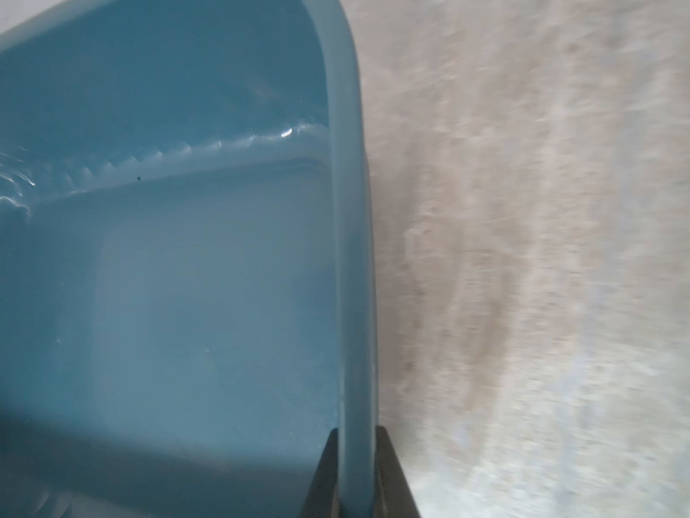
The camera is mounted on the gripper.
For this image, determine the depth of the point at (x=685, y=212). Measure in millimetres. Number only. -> 104
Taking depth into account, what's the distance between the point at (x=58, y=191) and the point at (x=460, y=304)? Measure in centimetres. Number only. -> 26.7
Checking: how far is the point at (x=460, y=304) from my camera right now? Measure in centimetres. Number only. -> 12.8
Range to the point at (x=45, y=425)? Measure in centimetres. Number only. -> 21.7
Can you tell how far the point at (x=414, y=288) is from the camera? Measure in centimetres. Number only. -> 13.5
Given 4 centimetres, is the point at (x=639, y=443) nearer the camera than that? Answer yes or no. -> No
